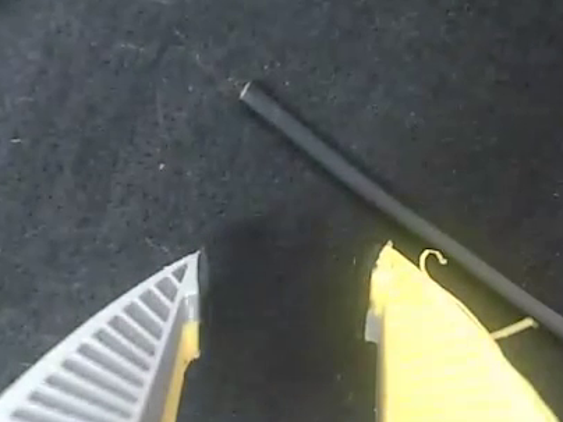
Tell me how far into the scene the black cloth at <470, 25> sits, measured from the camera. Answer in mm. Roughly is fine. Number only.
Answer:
128
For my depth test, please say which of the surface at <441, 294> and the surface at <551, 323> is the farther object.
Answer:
surface at <551, 323>
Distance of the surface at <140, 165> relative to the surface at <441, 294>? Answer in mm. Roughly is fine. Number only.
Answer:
63
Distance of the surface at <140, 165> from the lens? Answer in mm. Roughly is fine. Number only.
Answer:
127
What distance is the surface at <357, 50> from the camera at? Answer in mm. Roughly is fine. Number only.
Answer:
127
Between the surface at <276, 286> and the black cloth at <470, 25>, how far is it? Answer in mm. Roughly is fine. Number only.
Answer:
67
